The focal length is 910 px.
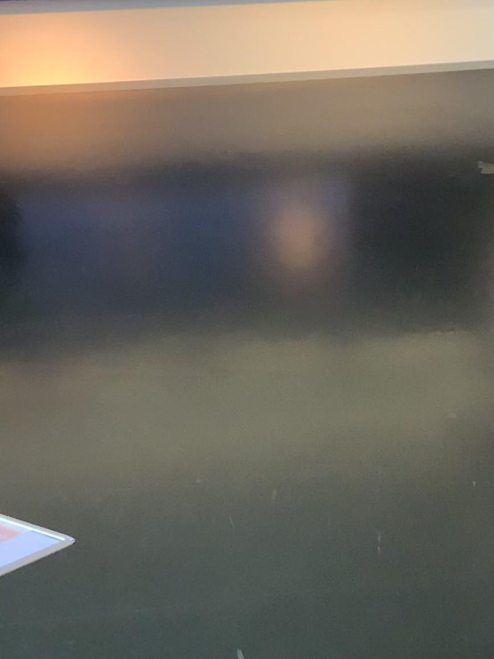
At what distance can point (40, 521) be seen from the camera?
3.58 meters

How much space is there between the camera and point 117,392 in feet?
14.0

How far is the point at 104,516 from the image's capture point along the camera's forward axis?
142 inches

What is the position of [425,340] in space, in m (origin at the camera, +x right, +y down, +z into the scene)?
(0.88, 0.06, 4.48)

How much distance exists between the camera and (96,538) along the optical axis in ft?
11.6

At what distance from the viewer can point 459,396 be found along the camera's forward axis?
13.5ft

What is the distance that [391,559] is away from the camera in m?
3.36

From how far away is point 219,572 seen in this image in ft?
11.0

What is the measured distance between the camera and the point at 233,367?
4.39 m

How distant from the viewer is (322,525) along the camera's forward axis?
139 inches

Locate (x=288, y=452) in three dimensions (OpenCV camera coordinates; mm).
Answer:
(176, 512, 3867)
